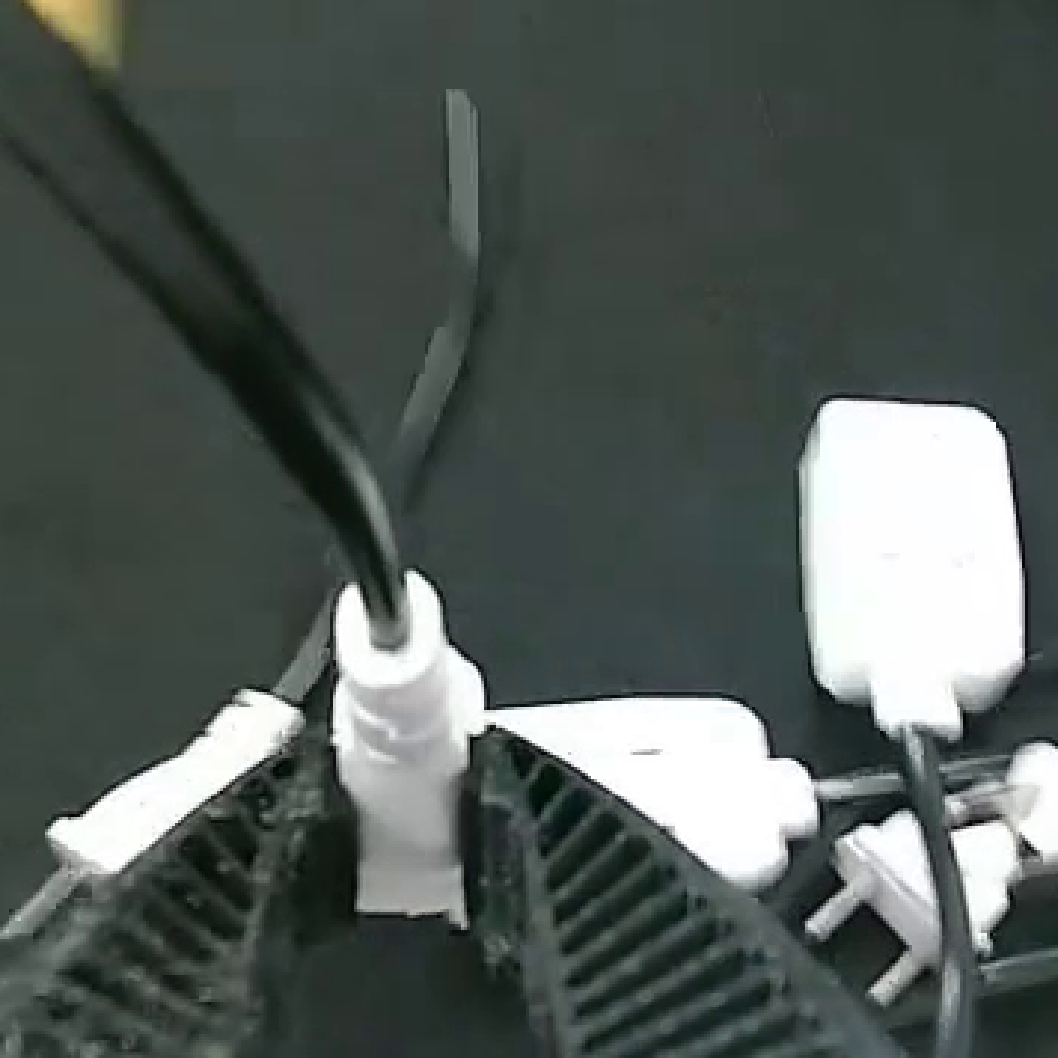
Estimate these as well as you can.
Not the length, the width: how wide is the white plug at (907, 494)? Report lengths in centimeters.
3.3 centimeters.

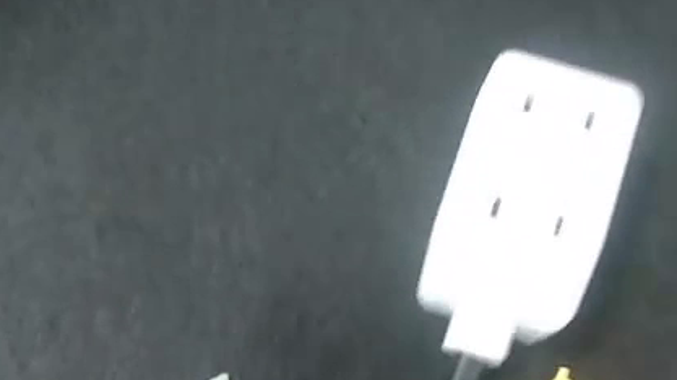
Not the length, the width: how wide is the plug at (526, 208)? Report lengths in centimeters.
3.0 centimeters.

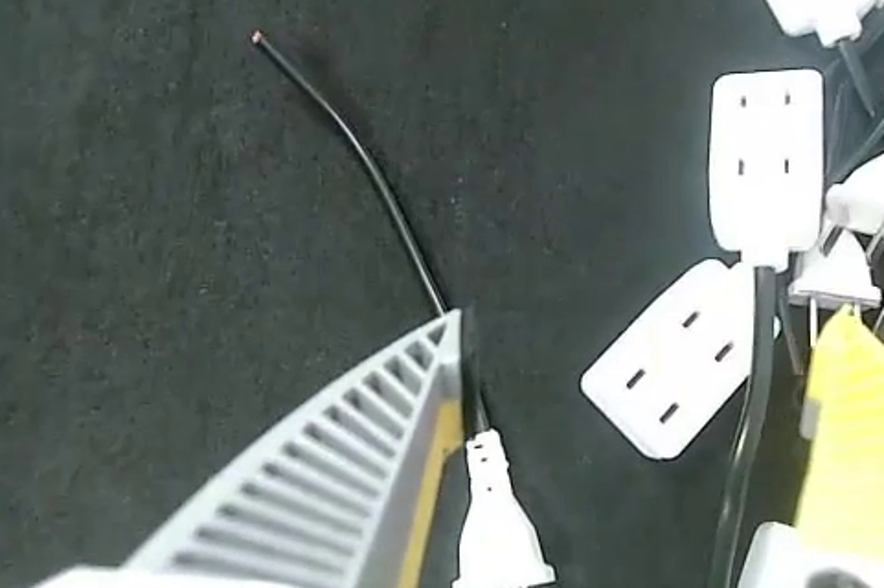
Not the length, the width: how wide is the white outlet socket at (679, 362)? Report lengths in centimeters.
3.0 centimeters.

